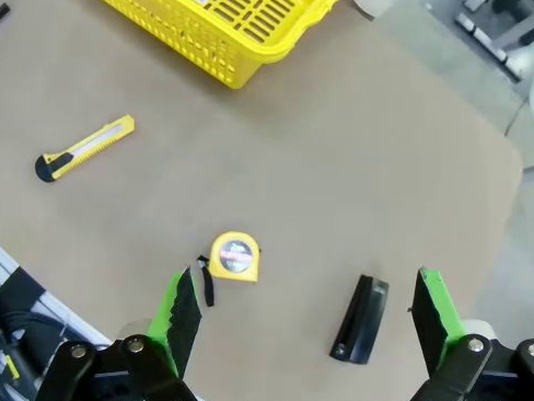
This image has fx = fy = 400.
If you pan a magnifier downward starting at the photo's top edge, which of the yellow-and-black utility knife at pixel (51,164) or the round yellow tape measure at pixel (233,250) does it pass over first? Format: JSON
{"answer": "the yellow-and-black utility knife"}
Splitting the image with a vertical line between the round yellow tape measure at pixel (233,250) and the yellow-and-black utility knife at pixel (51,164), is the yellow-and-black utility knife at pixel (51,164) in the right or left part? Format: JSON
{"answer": "left"}
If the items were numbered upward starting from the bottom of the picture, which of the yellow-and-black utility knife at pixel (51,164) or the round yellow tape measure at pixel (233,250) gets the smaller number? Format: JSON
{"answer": "the round yellow tape measure"}
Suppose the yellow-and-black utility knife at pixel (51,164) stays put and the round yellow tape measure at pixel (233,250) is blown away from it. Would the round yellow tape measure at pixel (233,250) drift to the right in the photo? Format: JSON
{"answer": "yes"}
